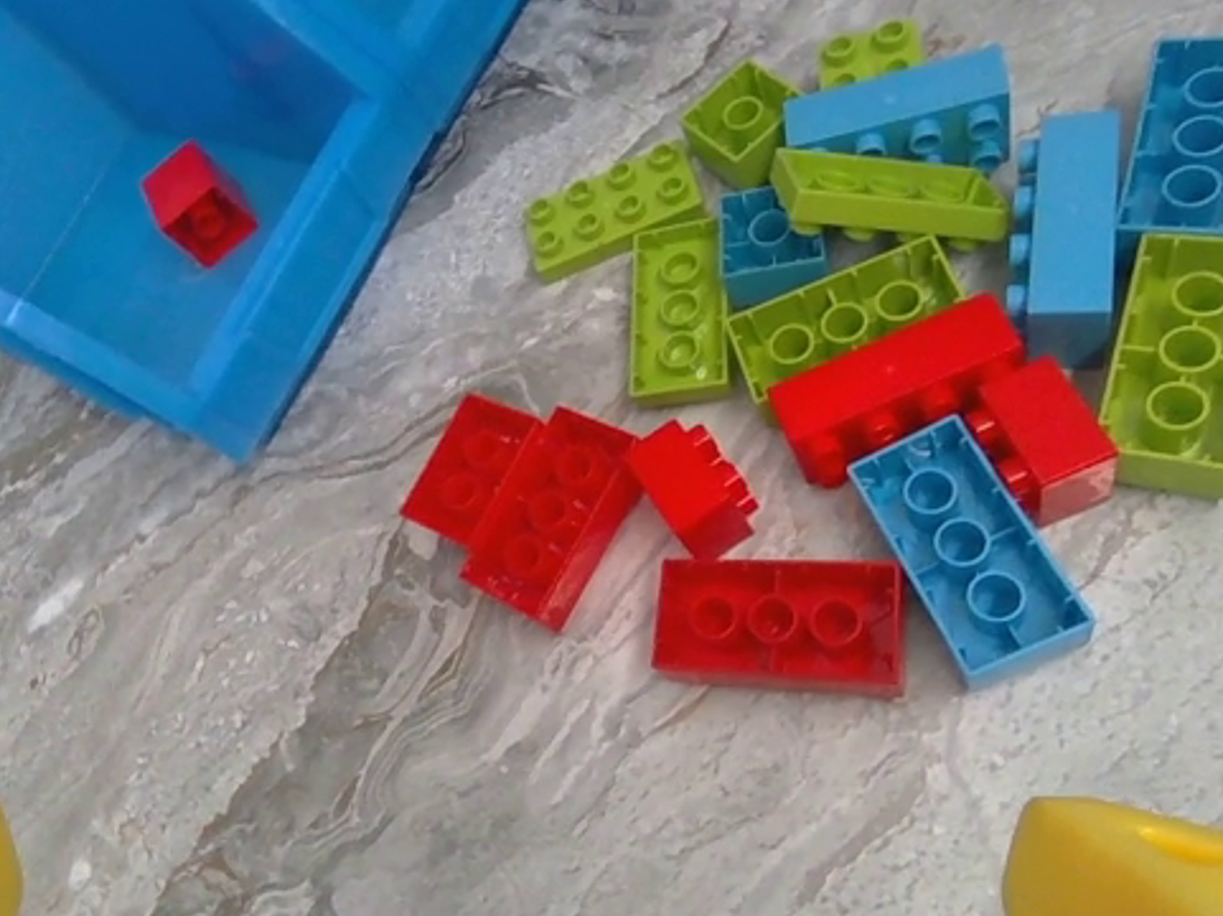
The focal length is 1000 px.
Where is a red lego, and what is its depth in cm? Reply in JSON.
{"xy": [771, 624], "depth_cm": 27.0}
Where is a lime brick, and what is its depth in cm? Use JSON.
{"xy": [1201, 306], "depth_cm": 25.6}
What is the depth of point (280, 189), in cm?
45.5
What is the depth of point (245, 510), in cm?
39.3
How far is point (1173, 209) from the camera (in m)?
0.26
